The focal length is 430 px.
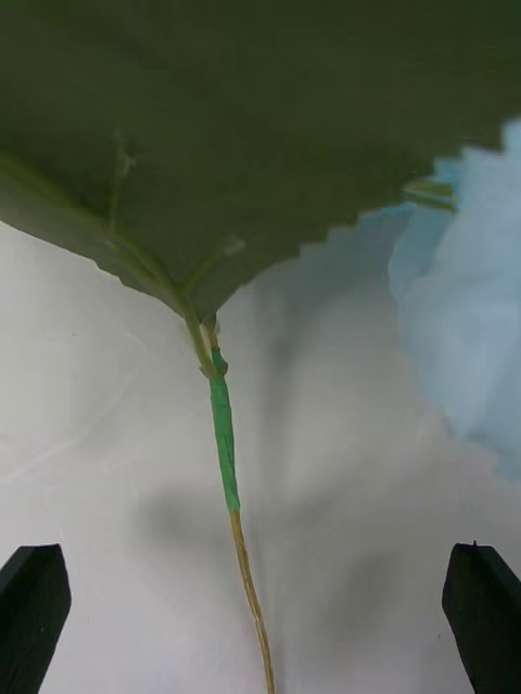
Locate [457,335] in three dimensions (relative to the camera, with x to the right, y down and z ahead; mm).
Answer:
(55, -3, 117)

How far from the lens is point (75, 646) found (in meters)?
0.150

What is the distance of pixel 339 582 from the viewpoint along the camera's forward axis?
0.449 ft

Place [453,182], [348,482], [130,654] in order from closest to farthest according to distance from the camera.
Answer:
[453,182], [348,482], [130,654]

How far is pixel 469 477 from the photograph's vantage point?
126 mm

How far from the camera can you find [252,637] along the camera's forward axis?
144mm

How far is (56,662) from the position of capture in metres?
0.152

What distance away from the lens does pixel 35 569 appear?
3.51 inches

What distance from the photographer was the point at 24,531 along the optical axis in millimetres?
141

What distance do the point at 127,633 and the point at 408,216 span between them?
0.537 feet

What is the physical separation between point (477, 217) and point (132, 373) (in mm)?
104

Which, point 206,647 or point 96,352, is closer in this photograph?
point 96,352

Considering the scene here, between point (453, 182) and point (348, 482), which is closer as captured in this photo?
point (453, 182)

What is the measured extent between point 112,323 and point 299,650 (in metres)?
0.126

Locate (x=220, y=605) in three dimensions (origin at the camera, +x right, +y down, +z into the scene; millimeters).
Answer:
(-13, 87, 142)

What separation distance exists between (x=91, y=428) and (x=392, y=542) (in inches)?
3.94

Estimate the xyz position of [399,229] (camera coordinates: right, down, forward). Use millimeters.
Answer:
(37, -31, 112)

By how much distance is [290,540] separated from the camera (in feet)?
0.442

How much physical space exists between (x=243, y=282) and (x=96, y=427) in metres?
0.064

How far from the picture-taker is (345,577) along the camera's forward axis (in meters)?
0.136

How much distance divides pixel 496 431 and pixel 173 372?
9.6cm

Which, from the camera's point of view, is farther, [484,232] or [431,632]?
[431,632]

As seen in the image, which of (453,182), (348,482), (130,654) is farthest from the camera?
(130,654)
